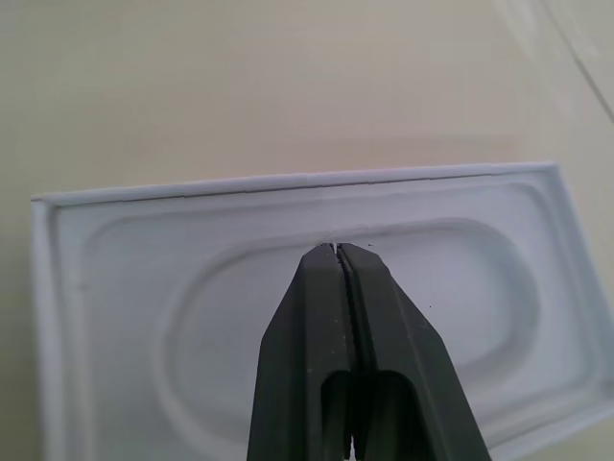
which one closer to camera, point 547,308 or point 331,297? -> Point 331,297.
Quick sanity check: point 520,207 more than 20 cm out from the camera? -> No.
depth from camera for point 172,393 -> 9.2 cm.
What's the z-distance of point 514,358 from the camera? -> 12.8 cm.
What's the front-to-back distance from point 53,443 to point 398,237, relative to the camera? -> 4.1 cm.
